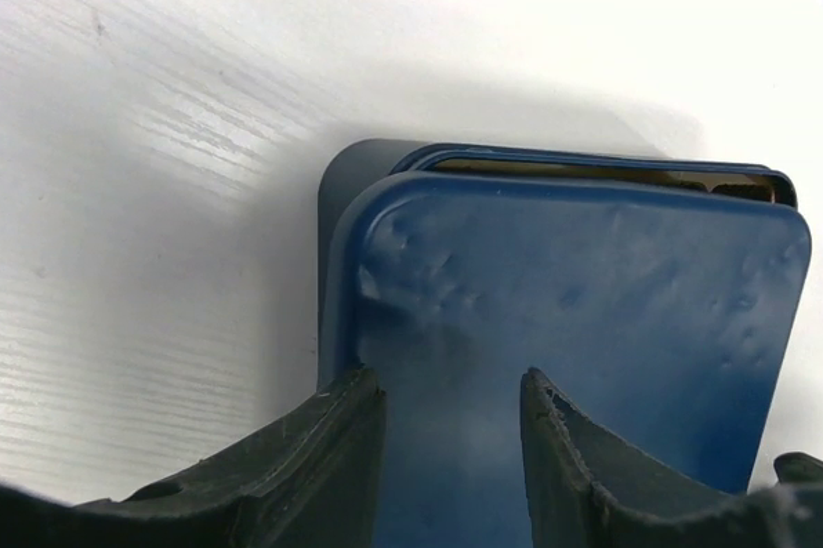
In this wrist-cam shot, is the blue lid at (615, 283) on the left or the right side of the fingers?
Right.
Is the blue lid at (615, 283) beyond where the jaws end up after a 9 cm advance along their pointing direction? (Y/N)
N.
